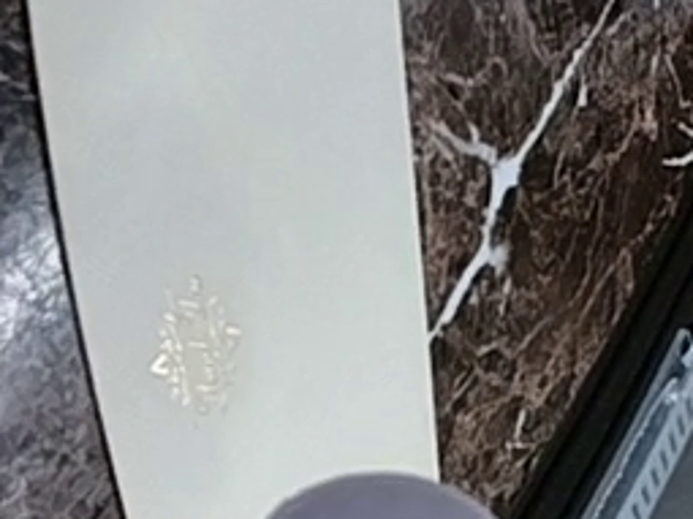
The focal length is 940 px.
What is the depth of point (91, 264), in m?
0.189
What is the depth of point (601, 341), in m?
0.371
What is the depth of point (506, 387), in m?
0.316
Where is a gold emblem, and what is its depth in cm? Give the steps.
Location: (197, 335)
Opposite edges: (185, 405), (209, 293)
Span in the image = √((209 - 185)² + (405 - 293)²) = 115 px
Real span ≈ 2.7 cm
Distance from the camera = focal length × real span / span in the image = 940 × 2.7 / 115 = 22.1 cm
